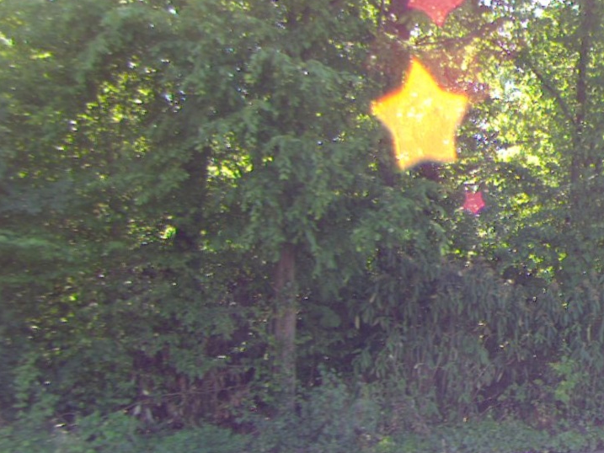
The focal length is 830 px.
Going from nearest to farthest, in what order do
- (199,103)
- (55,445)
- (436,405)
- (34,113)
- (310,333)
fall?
1. (55,445)
2. (199,103)
3. (34,113)
4. (436,405)
5. (310,333)

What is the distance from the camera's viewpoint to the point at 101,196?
10.8m

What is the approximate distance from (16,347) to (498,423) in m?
5.85

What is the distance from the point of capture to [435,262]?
10.7 metres

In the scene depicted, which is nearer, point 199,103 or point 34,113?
point 199,103

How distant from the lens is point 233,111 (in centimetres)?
826

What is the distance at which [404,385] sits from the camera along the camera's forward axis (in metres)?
10.7

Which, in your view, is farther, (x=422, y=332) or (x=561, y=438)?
(x=422, y=332)

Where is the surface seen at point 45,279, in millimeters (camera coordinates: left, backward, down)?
(2789, -10277, 613)

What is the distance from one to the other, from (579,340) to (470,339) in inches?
60.2

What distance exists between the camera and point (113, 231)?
36.4 feet

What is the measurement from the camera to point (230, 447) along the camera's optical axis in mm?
8840

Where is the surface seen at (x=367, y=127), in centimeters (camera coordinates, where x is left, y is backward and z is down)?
(-69, -868, -96)

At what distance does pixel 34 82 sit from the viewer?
972cm

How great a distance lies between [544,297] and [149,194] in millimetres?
5199

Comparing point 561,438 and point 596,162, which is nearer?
point 561,438

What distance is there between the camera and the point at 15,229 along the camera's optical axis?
8.78 meters

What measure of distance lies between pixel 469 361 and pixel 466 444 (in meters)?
2.05

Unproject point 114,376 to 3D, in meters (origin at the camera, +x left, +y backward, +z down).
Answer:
(2.09, -10.18, 1.68)

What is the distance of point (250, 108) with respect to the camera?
8.42 meters

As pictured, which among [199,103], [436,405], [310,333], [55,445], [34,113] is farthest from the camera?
[310,333]

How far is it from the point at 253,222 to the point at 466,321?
12.0 ft

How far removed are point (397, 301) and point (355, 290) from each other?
46.1 inches
